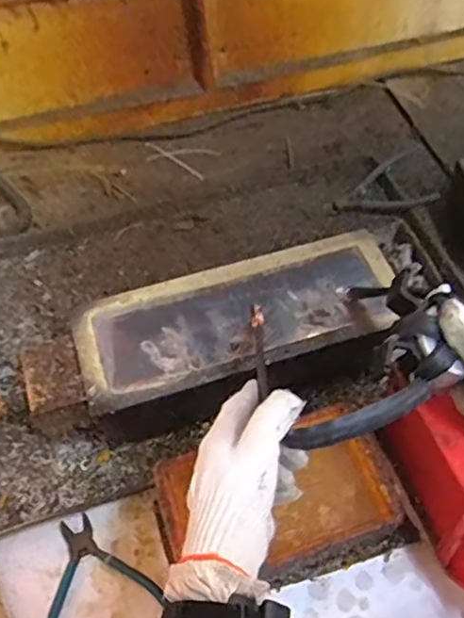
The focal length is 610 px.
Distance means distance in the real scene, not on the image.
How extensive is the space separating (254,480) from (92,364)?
0.292m

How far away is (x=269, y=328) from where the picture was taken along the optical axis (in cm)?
62.5

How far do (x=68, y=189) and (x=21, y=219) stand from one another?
0.083 m

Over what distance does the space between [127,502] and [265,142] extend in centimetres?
62.2

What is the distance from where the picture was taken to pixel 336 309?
25.31 inches

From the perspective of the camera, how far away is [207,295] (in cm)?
67.2

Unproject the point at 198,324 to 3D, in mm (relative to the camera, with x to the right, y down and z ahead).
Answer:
(-33, 19, 645)

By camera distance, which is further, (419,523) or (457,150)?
(457,150)

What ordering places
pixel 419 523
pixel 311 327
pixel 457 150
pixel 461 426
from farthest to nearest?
pixel 457 150 > pixel 311 327 > pixel 419 523 > pixel 461 426

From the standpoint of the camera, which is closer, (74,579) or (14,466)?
(74,579)

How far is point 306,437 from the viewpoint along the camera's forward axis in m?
0.416

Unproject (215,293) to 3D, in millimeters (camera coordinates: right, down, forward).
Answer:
(-16, -14, 674)

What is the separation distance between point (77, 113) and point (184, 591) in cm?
85.1

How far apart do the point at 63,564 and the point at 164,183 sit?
560 millimetres

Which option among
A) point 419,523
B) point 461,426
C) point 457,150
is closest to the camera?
point 461,426

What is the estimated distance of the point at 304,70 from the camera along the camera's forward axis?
1070 mm

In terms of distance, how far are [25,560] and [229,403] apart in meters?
0.291

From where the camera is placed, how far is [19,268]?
0.839m

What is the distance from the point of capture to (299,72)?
1.070 m

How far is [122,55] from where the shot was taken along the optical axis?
99.0 cm

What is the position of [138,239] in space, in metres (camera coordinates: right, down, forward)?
(-0.121, -0.086, 0.853)

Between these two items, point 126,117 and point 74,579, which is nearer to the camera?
point 74,579

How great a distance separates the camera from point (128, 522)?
23.58 inches
